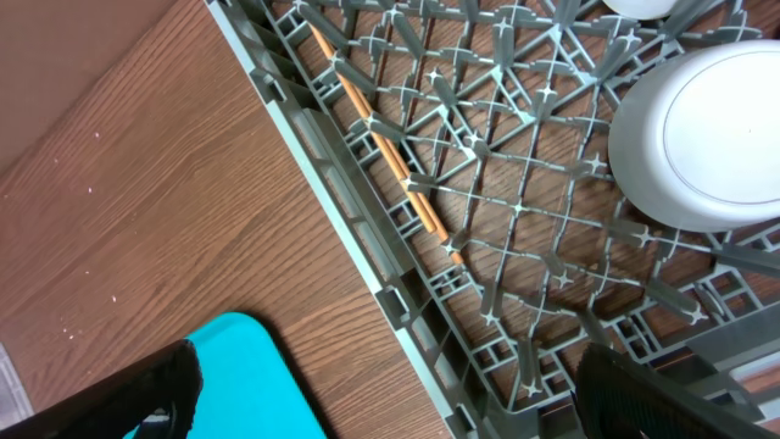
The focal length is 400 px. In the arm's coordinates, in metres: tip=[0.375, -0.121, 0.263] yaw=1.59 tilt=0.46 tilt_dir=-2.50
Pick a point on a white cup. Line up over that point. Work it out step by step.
White cup: at (706, 122)
Spot straight below the gripper: (471, 240)
Offset right in the picture ≈ 0.122 m
Offset up in the picture ≈ 0.077 m
Picture right, in the arm's axes = (cos(yaw), sin(yaw)) = (cos(1.59), sin(1.59)) = (-0.019, 1.000)
Picture up, in the arm's axes = (-sin(yaw), cos(yaw)) = (-1.000, -0.019)
Move = offset right × picture right + offset up × picture up = 0.122 × (-0.019, 1.000) + 0.077 × (-1.000, -0.019) = (-0.079, 0.121) m
Target = tip + move = (0.375, -0.121) + (-0.079, 0.121) = (0.296, 0.000) m
Length of the move = √((-0.079)² + 0.121²) = 0.145 m
Lined up to begin with (within 0.02 m)? 0.145 ≥ 0.02, so no
